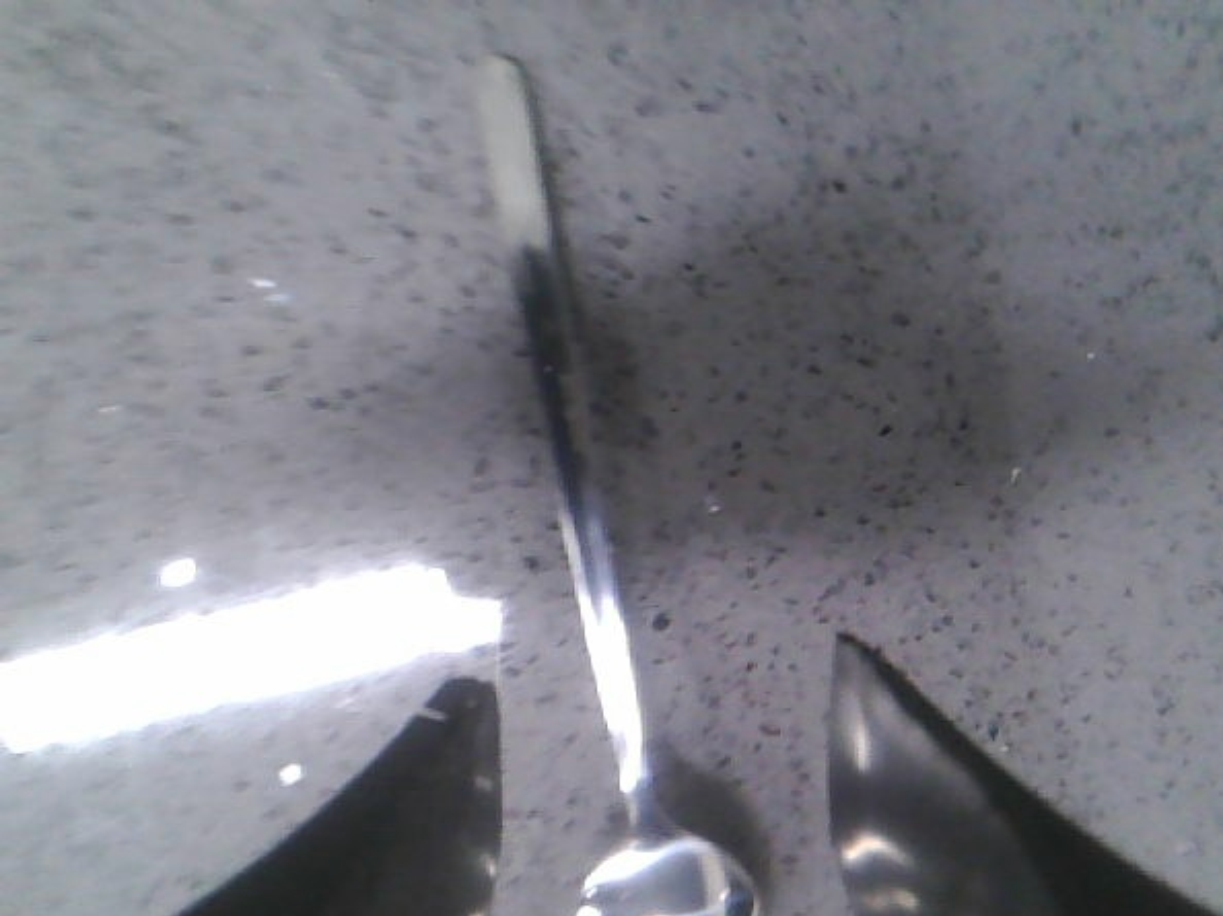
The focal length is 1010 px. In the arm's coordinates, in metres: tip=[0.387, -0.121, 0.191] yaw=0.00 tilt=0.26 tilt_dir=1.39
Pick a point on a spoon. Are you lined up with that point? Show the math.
Spoon: pixel (670, 904)
Where the gripper would land: (655, 598)
Gap right in the image ≈ 0.002 m
Gap up in the image ≈ -0.062 m
Image right, in the arm's axes = (cos(yaw), sin(yaw)) = (cos(0.00), sin(0.00)) = (1.000, 0.000)
Image up, in the arm's axes = (-sin(yaw), cos(yaw)) = (0.000, 1.000)
Move = gap right * image right + gap up * image up = 0.002 * (1.000, 0.000) + (-0.062) * (0.000, 1.000) = (0.002, -0.062) m
New position = tip + move = (0.387, -0.121) + (0.002, -0.062) = (0.389, -0.183) m
Length of the move = sqrt(0.002^2 + (-0.062)^2) = 0.062 m
Lined up (within 0.02 m)? 0.062 >= 0.02, so no
